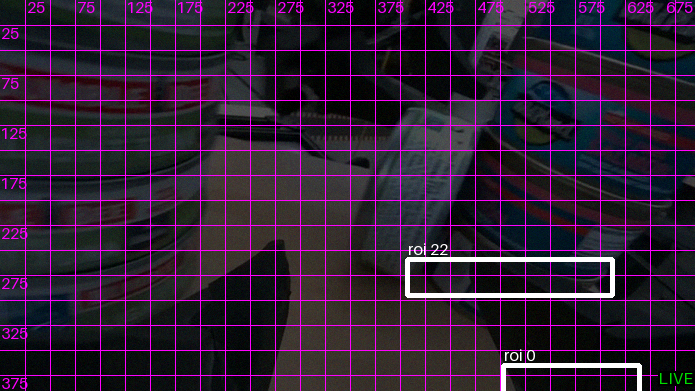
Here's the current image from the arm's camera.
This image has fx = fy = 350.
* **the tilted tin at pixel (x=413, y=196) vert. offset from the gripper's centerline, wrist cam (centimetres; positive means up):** 0.5
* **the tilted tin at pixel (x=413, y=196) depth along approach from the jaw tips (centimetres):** 4.1
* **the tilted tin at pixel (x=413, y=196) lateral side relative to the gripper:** right
